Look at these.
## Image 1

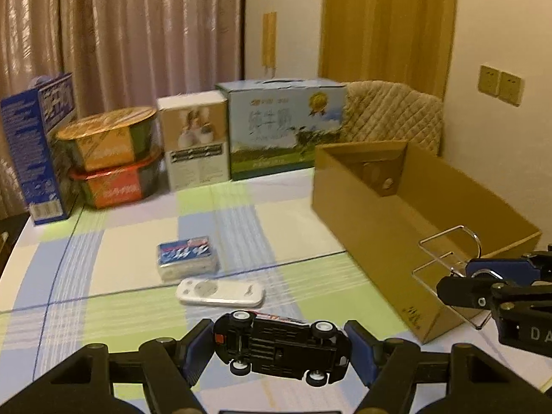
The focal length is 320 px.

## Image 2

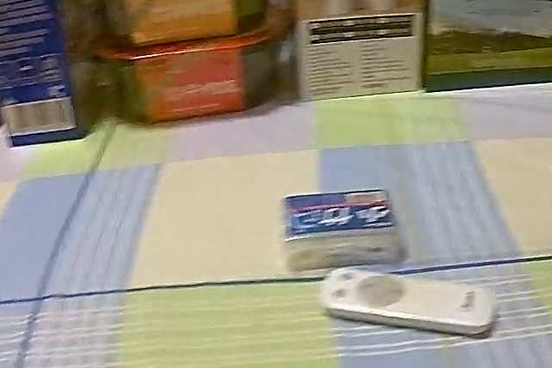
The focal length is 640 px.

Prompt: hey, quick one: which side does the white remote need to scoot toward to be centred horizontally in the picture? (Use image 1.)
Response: right

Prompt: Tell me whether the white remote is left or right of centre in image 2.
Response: right

